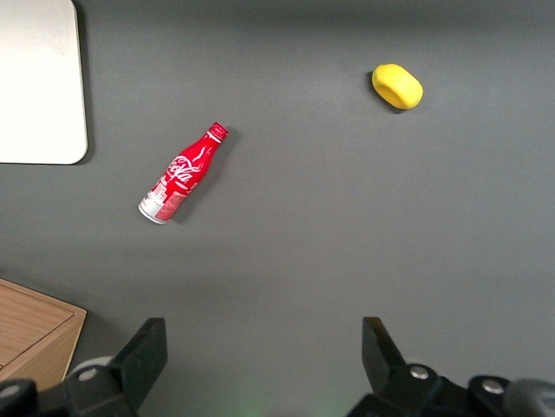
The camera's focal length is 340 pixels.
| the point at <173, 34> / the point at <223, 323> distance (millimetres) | 501 |
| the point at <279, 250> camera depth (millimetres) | 591 |
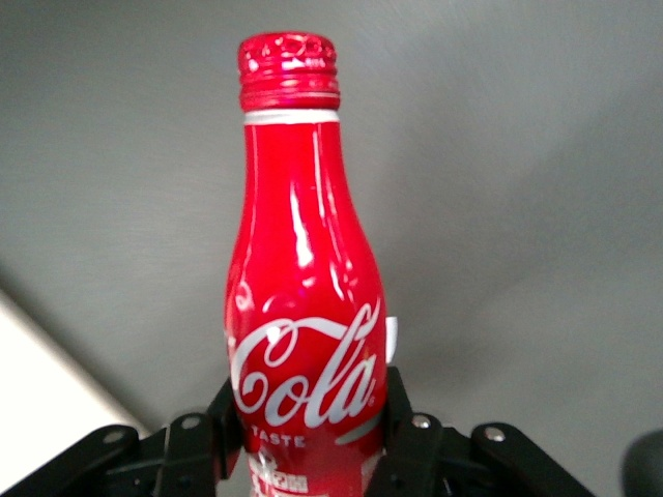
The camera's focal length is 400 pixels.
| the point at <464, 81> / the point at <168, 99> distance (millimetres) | 146 |
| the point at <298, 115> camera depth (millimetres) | 99 |
